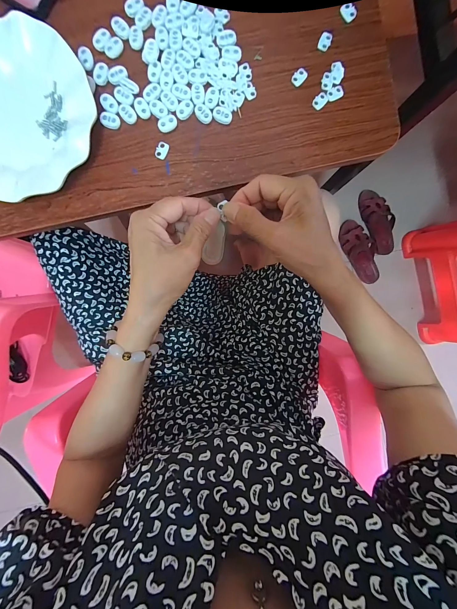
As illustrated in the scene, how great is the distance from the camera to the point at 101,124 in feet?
0.908

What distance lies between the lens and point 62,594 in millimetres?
154

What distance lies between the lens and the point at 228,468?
0.214 m

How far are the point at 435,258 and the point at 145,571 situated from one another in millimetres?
957

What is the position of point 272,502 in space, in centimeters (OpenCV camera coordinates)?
(3.6, 16.0, 19.3)

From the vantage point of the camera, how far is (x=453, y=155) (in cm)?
97.7

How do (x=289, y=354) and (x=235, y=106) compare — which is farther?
(x=289, y=354)

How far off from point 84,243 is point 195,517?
1.390ft

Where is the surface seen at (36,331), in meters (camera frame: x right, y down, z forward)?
(-0.375, 0.053, 0.466)

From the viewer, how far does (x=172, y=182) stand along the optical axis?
29.1 centimetres

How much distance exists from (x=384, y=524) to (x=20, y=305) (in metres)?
0.471

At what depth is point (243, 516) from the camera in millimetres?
187

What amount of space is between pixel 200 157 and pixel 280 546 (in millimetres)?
380

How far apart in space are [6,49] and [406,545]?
57.0cm

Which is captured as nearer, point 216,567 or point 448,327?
point 216,567

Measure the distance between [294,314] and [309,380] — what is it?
0.119m

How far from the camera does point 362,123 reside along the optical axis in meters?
0.285

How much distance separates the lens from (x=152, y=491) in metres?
0.198

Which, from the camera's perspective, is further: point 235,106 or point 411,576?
point 235,106

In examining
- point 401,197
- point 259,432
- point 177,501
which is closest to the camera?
point 177,501

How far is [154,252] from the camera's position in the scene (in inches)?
8.20

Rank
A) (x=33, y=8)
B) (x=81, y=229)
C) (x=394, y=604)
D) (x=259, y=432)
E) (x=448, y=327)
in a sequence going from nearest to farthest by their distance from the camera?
(x=394, y=604)
(x=259, y=432)
(x=33, y=8)
(x=81, y=229)
(x=448, y=327)

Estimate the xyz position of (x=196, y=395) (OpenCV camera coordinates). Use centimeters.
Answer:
(-4.8, 13.8, 36.2)
